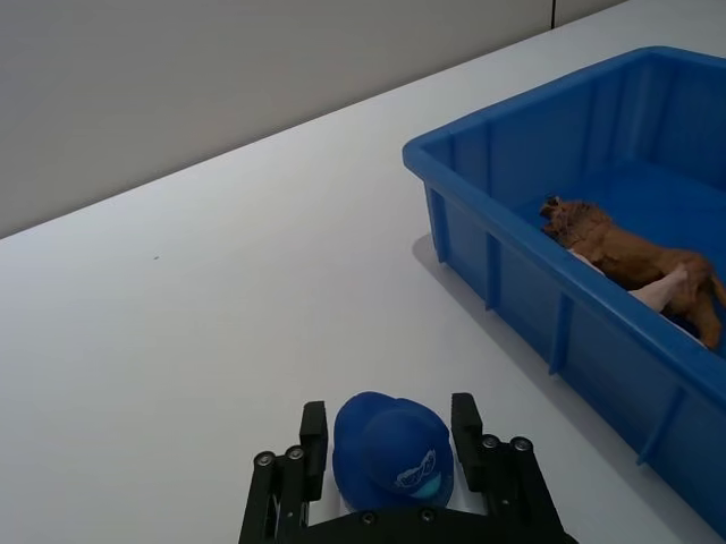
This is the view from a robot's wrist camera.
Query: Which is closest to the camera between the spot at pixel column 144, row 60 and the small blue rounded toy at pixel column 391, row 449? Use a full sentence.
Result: For the spot at pixel column 144, row 60 versus the small blue rounded toy at pixel column 391, row 449, closer to the camera is the small blue rounded toy at pixel column 391, row 449.
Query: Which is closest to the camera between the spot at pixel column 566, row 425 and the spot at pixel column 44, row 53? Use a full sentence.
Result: For the spot at pixel column 566, row 425 versus the spot at pixel column 44, row 53, closer to the camera is the spot at pixel column 566, row 425.
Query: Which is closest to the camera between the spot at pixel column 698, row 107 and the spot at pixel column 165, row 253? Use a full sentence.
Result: For the spot at pixel column 698, row 107 versus the spot at pixel column 165, row 253, closer to the camera is the spot at pixel column 698, row 107.
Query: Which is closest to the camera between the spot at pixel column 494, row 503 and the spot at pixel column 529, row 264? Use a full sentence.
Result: For the spot at pixel column 494, row 503 versus the spot at pixel column 529, row 264, closer to the camera is the spot at pixel column 494, row 503.
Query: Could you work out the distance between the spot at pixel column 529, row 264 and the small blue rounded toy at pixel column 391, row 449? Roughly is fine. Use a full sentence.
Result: The segment joining the spot at pixel column 529, row 264 and the small blue rounded toy at pixel column 391, row 449 has a length of 8 centimetres.
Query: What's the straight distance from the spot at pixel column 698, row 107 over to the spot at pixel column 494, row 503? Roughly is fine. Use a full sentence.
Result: A string stretched from the spot at pixel column 698, row 107 to the spot at pixel column 494, row 503 would measure 24 centimetres.
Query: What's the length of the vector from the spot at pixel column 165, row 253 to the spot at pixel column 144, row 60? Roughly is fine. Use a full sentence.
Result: The actual distance between the spot at pixel column 165, row 253 and the spot at pixel column 144, row 60 is close to 18 centimetres.
